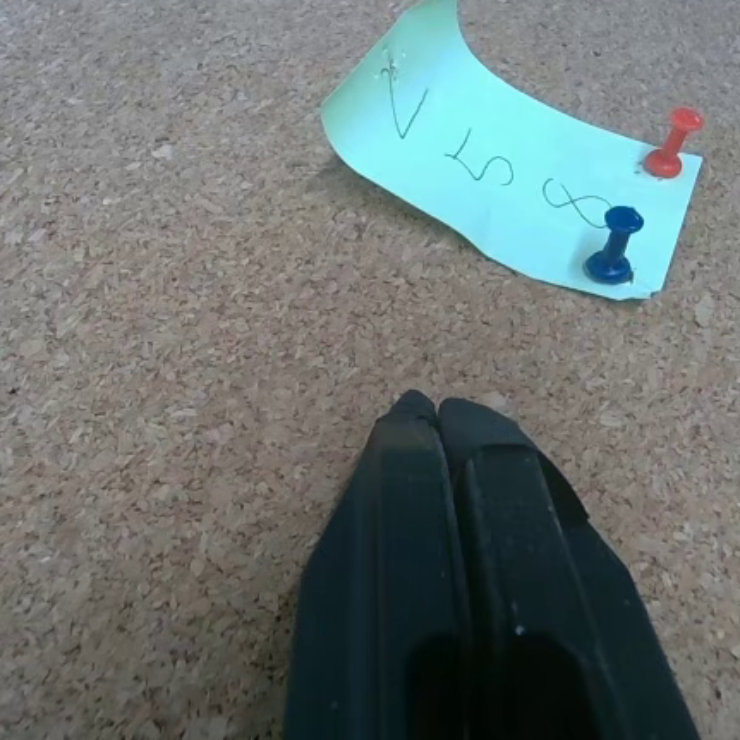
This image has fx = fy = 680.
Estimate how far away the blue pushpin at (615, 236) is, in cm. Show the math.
True size ≈ 1.4 cm
Edge pixels: (605, 281), (622, 206)
Size in pixels = √((622 - 605)² + (281 - 206)²) = 77 px
Distance = focal length · true size / size in pixels = 680 · 1.4 / 77 = 12.4 cm
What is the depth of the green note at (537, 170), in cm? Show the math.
True size ≈ 7.5 cm
Edge pixels: (371, 50), (668, 266)
Size in pixels = √((668 - 371)² + (266 - 50)²) = 367 px
Distance = focal length · true size / size in pixels = 680 · 7.5 / 367 = 13.9 cm
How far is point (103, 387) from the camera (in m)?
0.11
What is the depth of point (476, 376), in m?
0.12
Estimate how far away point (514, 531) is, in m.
0.07
